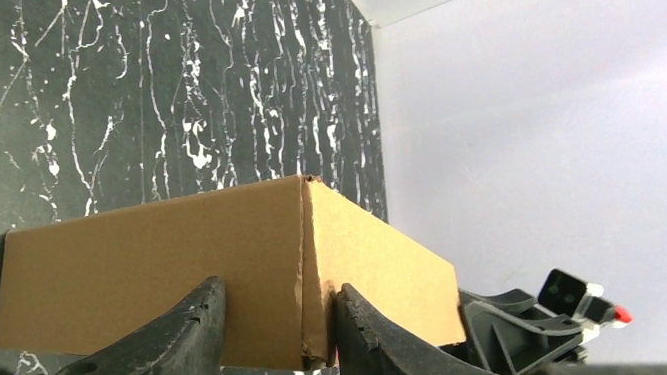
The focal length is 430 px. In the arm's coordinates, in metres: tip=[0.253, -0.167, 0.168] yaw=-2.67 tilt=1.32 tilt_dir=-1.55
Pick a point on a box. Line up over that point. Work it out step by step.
Box: at (102, 269)
Spot straight below the gripper: (17, 297)
Gap right in the picture ~ -0.013 m (measured parallel to the ground, though from here the point appears right of the landing spot)
Gap up in the picture ~ 0.009 m
Picture right, in the arm's axes = (cos(yaw), sin(yaw)) = (cos(-2.67), sin(-2.67)) = (-0.891, -0.454)
Picture up, in the arm's axes = (-sin(yaw), cos(yaw)) = (0.454, -0.891)
Move = gap right * picture right + gap up * picture up = -0.013 * (-0.891, -0.454) + 0.009 * (0.454, -0.891) = (0.016, -0.002) m
New position = tip + move = (0.253, -0.167) + (0.016, -0.002) = (0.269, -0.169) m
Length of the move = sqrt(0.016**2 + (-0.002)**2) = 0.016 m
Lined up before moving (within 0.02 m)? 0.016 < 0.02, so yes
